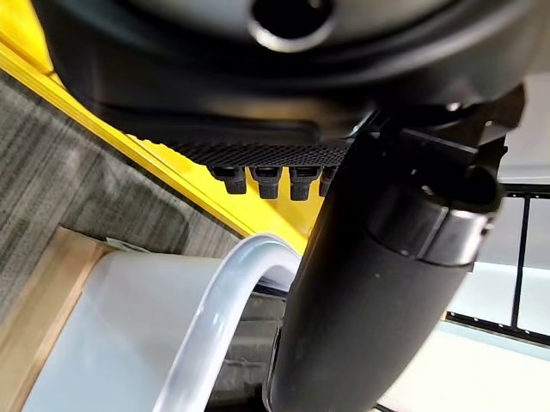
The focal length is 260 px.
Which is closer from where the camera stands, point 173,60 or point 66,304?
point 173,60

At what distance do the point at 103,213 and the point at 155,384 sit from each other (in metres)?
0.437

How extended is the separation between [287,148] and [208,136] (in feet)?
0.091

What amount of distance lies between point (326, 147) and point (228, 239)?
790 mm

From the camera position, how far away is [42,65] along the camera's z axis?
31.3 cm

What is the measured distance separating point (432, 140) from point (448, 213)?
1.6 cm

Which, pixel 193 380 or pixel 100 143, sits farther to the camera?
pixel 100 143

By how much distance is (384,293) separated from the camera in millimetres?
68

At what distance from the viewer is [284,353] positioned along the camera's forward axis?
92 millimetres

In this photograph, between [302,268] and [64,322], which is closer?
[302,268]

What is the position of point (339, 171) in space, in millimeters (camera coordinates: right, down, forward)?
(14, -12, 69)

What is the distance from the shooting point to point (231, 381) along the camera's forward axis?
1.012ft

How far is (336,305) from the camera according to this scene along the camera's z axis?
2.90 inches

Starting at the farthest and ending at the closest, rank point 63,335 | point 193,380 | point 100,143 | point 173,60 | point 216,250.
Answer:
point 216,250, point 100,143, point 63,335, point 193,380, point 173,60

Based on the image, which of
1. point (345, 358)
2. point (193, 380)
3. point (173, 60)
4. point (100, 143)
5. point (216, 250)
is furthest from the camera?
point (216, 250)

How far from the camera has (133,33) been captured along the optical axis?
0.144 ft

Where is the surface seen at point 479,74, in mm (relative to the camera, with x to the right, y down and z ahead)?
(32, -23, 43)

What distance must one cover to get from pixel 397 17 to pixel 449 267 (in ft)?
0.173

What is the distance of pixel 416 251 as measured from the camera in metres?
0.061

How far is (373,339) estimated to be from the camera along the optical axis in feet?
0.244

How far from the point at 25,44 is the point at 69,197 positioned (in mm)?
286

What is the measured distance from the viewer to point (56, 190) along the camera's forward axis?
48.3 centimetres

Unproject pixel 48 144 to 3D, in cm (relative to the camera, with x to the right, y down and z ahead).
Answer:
(-43.3, -12.9, 46.9)
